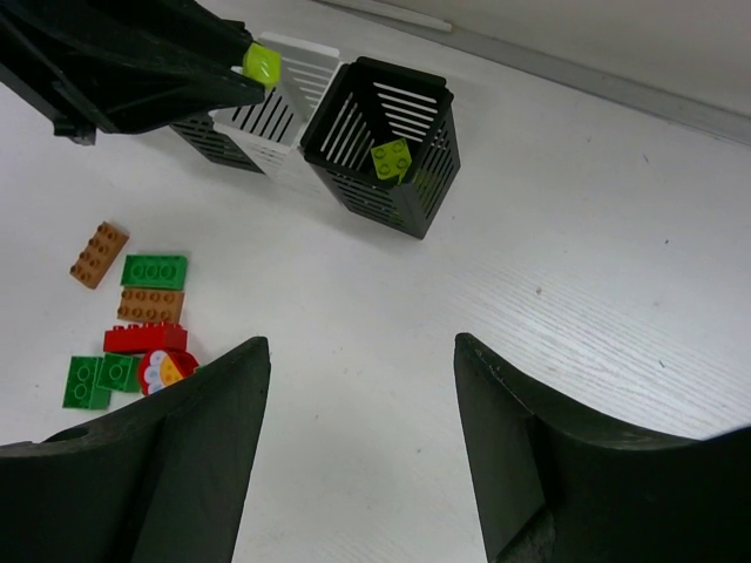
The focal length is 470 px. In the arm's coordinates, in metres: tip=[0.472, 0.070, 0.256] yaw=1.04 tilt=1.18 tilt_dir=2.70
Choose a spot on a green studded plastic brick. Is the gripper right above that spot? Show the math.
Green studded plastic brick: at (153, 272)
Going straight down, the gripper lands at: (436, 392)
Error right in the image ≈ -0.263 m
Error up in the image ≈ 0.117 m
Image right, in the arm's axes = (cos(yaw), sin(yaw)) = (cos(1.04), sin(1.04)) = (0.506, 0.862)
Image up, in the arm's axes = (-sin(yaw), cos(yaw)) = (-0.862, 0.506)
Move = error right * image right + error up * image up = -0.263 * (0.506, 0.862) + 0.117 * (-0.862, 0.506) = (-0.234, -0.168) m
Goal = tip + move = (0.472, 0.070) + (-0.234, -0.168) = (0.238, -0.098) m
Length of the move = sqrt((-0.234)^2 + (-0.168)^2) = 0.288 m
Lined up (within 0.02 m)? 0.288 >= 0.02, so no
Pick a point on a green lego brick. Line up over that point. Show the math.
Green lego brick: at (82, 392)
Going straight down, the gripper lands at: (436, 392)
Error right in the image ≈ -0.321 m
Error up in the image ≈ 0.005 m
Image right, in the arm's axes = (cos(yaw), sin(yaw)) = (cos(1.04), sin(1.04)) = (0.506, 0.862)
Image up, in the arm's axes = (-sin(yaw), cos(yaw)) = (-0.862, 0.506)
Move = error right * image right + error up * image up = -0.321 * (0.506, 0.862) + 0.005 * (-0.862, 0.506) = (-0.167, -0.274) m
Goal = tip + move = (0.472, 0.070) + (-0.167, -0.274) = (0.305, -0.204) m
Length of the move = sqrt((-0.167)^2 + (-0.274)^2) = 0.321 m
Lined up before moving (within 0.02 m)? 0.321 >= 0.02, so no
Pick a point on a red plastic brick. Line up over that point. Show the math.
Red plastic brick: at (134, 339)
Going straight down, the gripper lands at: (436, 392)
Error right in the image ≈ -0.257 m
Error up in the image ≈ 0.049 m
Image right, in the arm's axes = (cos(yaw), sin(yaw)) = (cos(1.04), sin(1.04)) = (0.506, 0.862)
Image up, in the arm's axes = (-sin(yaw), cos(yaw)) = (-0.862, 0.506)
Move = error right * image right + error up * image up = -0.257 * (0.506, 0.862) + 0.049 * (-0.862, 0.506) = (-0.172, -0.197) m
Goal = tip + move = (0.472, 0.070) + (-0.172, -0.197) = (0.300, -0.127) m
Length of the move = sqrt((-0.172)^2 + (-0.197)^2) = 0.262 m
Lined up before moving (within 0.02 m)? 0.262 >= 0.02, so no
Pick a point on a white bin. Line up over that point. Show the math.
White bin: at (272, 116)
Going straight down, the gripper lands at: (436, 392)
Error right in the image ≈ -0.125 m
Error up in the image ≈ 0.233 m
Image right, in the arm's axes = (cos(yaw), sin(yaw)) = (cos(1.04), sin(1.04)) = (0.506, 0.862)
Image up, in the arm's axes = (-sin(yaw), cos(yaw)) = (-0.862, 0.506)
Move = error right * image right + error up * image up = -0.125 * (0.506, 0.862) + 0.233 * (-0.862, 0.506) = (-0.264, 0.010) m
Goal = tip + move = (0.472, 0.070) + (-0.264, 0.010) = (0.208, 0.080) m
Length of the move = sqrt((-0.264)^2 + 0.010^2) = 0.264 m
Lined up before moving (within 0.02 m)? 0.264 >= 0.02, so no
